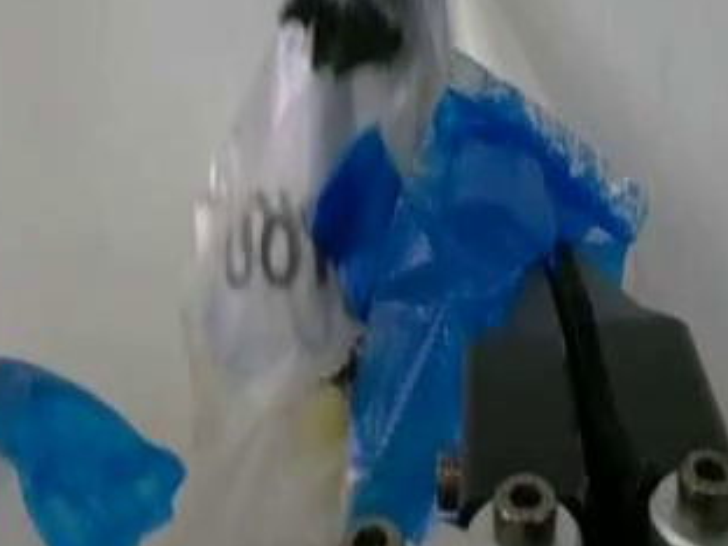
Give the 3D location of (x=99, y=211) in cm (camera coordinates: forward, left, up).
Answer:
(53.9, 17.4, 3.1)

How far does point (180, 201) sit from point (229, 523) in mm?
158

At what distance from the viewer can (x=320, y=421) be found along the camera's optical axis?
41.7cm

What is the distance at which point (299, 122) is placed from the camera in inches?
16.22

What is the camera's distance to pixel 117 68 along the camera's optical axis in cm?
51.1

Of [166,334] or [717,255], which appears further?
[166,334]

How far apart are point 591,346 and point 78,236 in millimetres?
497

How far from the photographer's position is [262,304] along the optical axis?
428mm

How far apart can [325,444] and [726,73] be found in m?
0.254

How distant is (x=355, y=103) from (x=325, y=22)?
3.4 cm

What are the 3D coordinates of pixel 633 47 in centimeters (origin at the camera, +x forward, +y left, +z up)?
(37.1, -13.7, 8.6)

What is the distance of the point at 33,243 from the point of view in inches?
22.50

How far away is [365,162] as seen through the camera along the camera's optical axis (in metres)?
0.395

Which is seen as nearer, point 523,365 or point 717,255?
point 523,365

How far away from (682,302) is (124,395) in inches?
15.05

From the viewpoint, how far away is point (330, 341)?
41.2 cm

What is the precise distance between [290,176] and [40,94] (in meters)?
0.223

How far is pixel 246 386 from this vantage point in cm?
43.9

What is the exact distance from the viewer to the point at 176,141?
50.2 cm

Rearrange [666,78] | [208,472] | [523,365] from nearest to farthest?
[523,365] → [666,78] → [208,472]

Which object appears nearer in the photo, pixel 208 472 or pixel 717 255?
pixel 717 255

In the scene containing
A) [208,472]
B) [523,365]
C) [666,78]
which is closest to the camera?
[523,365]

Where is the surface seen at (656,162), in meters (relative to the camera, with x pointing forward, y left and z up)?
(0.376, -0.152, 0.043)
